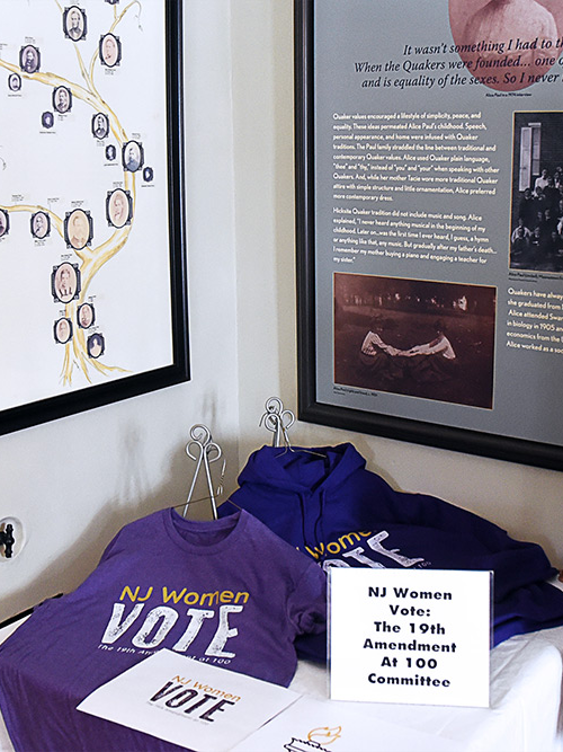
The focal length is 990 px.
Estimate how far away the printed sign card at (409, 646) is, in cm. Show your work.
Opposite edges: (327, 637), (491, 637)
True size ≈ 22.6 cm
Size in the image = 491 − 327 = 164 px
Depth = focal length × true size ÷ size in the image = 990 × 22.6 ÷ 164 = 136.4 cm
